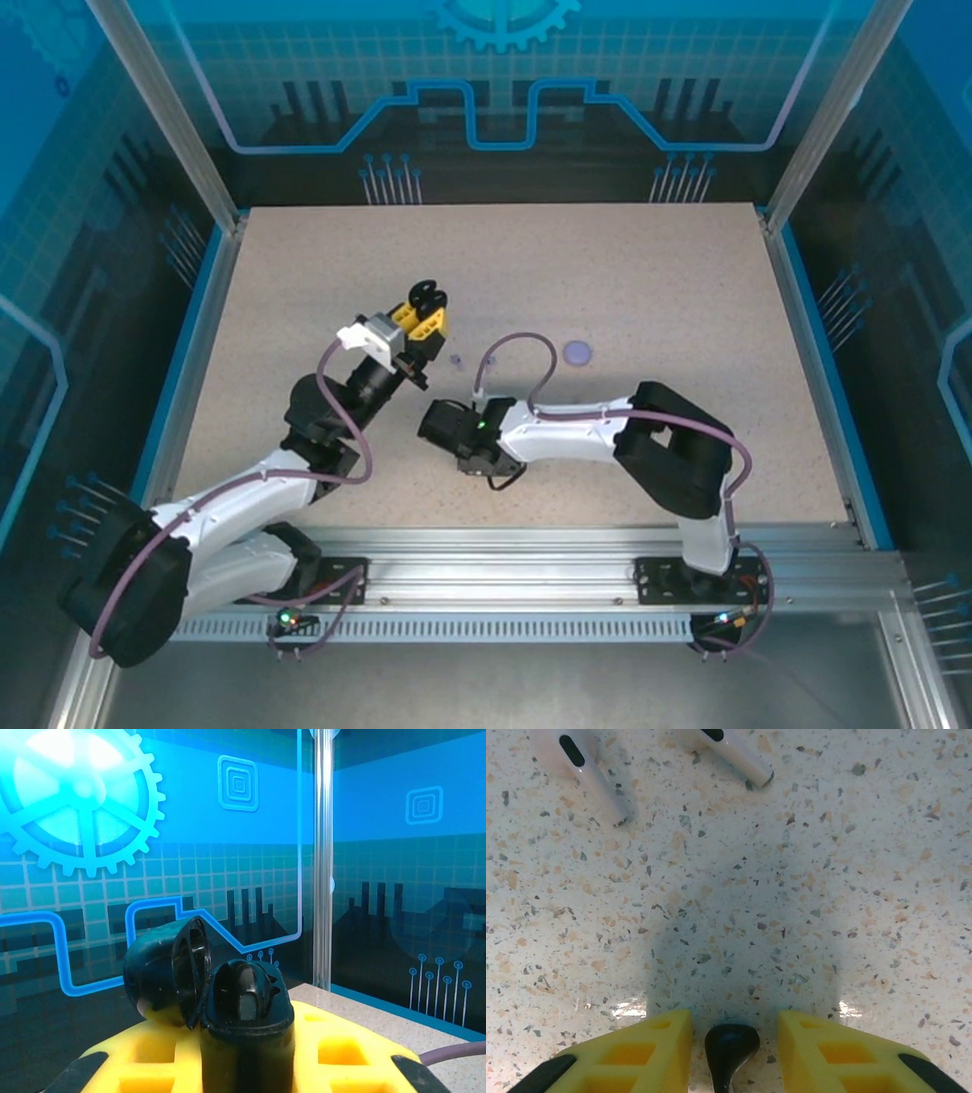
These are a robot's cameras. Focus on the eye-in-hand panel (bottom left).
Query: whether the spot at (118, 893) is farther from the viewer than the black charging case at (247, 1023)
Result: yep
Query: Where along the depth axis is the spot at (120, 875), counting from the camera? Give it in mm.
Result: I'd say 562 millimetres.
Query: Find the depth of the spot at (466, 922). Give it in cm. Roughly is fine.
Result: It's roughly 64 centimetres from the lens.
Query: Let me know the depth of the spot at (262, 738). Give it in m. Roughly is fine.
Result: Approximately 0.73 metres.
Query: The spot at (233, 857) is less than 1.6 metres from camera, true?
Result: yep
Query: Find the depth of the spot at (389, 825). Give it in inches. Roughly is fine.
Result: Estimated at 29 inches.
